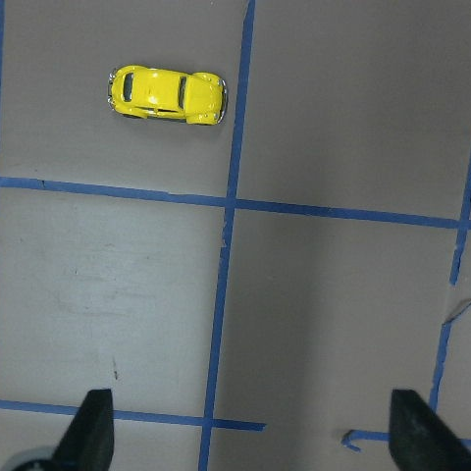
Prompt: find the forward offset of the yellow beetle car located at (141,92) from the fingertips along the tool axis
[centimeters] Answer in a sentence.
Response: It's 28.0 centimeters.

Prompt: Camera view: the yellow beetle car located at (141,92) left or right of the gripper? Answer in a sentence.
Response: The answer is left.

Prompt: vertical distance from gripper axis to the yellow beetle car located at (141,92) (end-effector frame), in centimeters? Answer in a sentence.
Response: Offset is 16.3 centimeters up.

